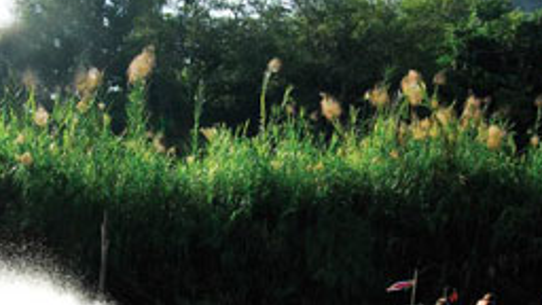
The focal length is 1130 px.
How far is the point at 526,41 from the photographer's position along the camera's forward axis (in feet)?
118

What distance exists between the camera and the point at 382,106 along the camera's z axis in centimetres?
1921

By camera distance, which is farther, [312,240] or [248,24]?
[248,24]

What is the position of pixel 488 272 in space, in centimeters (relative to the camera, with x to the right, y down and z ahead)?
(342, 189, 1775)

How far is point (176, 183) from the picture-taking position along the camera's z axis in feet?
55.4

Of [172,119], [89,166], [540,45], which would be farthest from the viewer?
[172,119]

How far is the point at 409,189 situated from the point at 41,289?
5880 millimetres

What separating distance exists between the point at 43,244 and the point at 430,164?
6206mm

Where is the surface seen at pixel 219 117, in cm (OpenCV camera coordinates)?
(-205, -138, 4487)

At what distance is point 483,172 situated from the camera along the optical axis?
18164 mm

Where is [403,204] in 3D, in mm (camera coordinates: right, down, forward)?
(2075, 814, 17692)

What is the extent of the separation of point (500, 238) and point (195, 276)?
488 centimetres

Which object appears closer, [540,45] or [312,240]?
[312,240]

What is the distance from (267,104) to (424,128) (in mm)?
25856

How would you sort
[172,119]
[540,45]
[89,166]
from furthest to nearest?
[172,119], [540,45], [89,166]

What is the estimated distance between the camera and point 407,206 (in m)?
17.7

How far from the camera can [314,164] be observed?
17727 mm

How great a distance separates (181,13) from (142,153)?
1412 inches

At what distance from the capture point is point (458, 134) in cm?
1844

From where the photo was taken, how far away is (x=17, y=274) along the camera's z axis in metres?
15.9

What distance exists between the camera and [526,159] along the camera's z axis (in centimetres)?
1895

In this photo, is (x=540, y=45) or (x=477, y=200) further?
(x=540, y=45)

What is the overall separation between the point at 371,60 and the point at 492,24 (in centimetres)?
930
